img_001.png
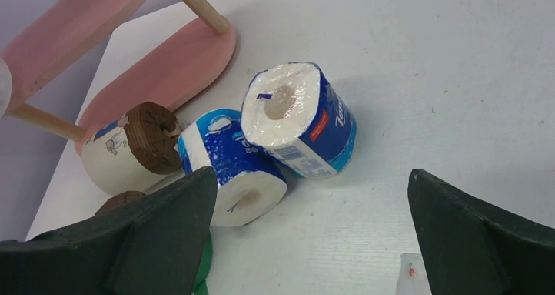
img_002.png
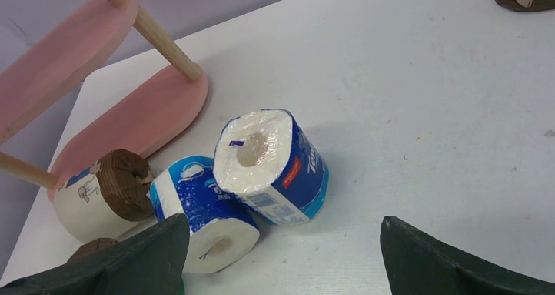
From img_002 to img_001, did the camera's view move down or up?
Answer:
down
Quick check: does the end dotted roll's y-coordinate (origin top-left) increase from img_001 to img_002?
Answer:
yes
